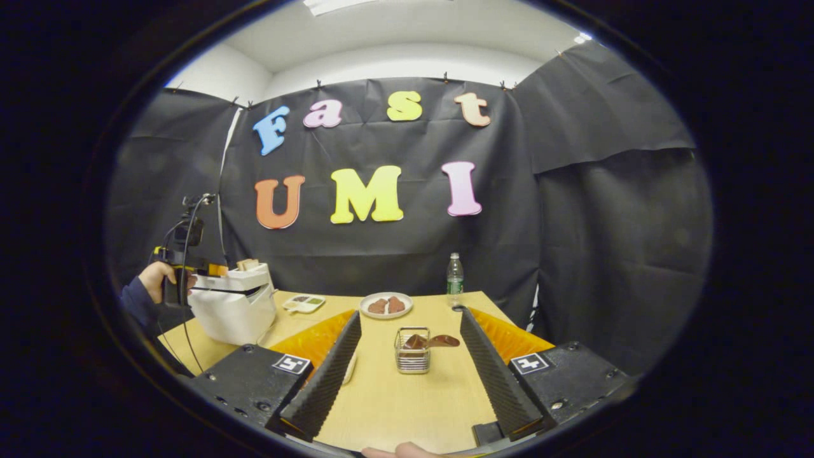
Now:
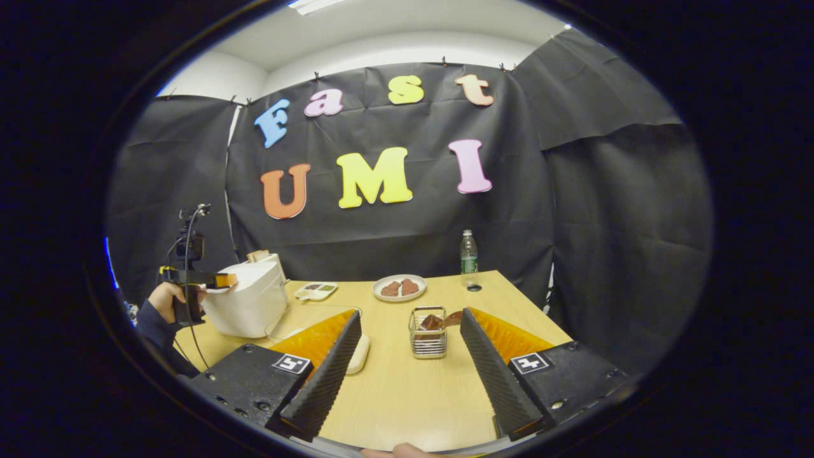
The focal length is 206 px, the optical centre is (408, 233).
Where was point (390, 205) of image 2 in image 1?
[380, 224]
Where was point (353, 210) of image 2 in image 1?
[344, 226]
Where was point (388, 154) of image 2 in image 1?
[382, 172]
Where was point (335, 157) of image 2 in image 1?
[330, 171]
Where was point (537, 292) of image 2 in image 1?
[520, 312]
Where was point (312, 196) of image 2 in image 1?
[305, 209]
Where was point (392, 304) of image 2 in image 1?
[378, 321]
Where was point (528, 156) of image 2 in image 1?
[520, 179]
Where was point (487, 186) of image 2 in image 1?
[477, 209]
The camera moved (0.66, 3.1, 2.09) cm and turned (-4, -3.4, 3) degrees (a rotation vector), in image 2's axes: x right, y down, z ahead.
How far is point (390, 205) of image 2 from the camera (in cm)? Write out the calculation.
Match in image 1: (380, 224)
Lens distortion: small
Without the rotation = (380, 224) rotated by (4, 3.4, -3) degrees = (391, 211)
Shift in y = 211 − 205 = 6 px, too small to triangulate
Depth by eye ≈ 93.5 cm
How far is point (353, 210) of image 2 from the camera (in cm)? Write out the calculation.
Match in image 1: (344, 226)
Lens distortion: small
Without the rotation = (344, 226) rotated by (4, 3.4, -3) degrees = (356, 215)
Shift in y = 215 − 210 = 5 px, too small to triangulate
Depth by eye ≈ 94.4 cm
